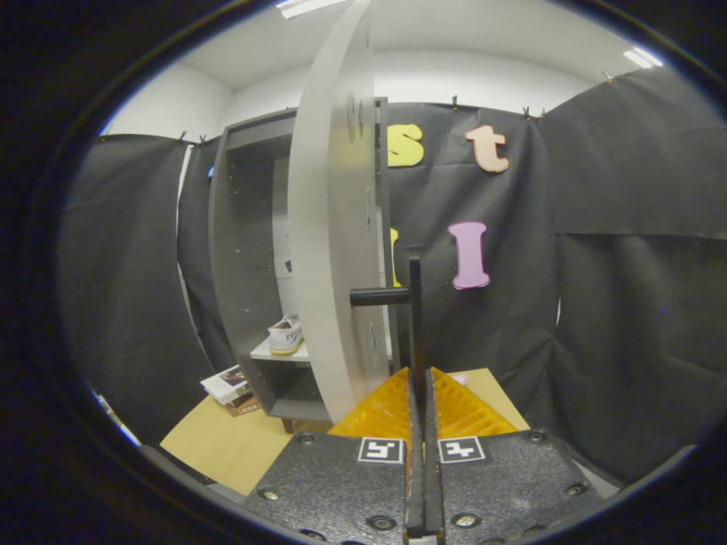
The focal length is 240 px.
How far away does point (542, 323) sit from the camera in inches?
33.82

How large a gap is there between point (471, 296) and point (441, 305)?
5.39 inches

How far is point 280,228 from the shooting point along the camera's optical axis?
748mm

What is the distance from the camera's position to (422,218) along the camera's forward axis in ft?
3.03

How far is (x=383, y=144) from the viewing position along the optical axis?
1.333 ft

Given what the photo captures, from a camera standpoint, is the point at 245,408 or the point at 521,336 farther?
the point at 521,336

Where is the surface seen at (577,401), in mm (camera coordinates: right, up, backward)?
(890, -673, -594)

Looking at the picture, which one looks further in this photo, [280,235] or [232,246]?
[280,235]

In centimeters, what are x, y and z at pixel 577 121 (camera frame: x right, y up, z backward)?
(79.0, 72.7, -47.6)

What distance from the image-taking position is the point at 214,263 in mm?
477

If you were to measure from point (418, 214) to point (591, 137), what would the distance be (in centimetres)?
83.5

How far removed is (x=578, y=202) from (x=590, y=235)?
6.36 inches

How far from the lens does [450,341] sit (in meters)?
0.99

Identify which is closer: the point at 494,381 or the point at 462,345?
the point at 494,381

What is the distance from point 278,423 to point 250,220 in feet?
2.41

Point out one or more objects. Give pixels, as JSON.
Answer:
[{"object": "open cabinet door", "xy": [332, 242]}]

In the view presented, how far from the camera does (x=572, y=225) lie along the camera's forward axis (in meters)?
0.69

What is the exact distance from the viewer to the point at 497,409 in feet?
1.90
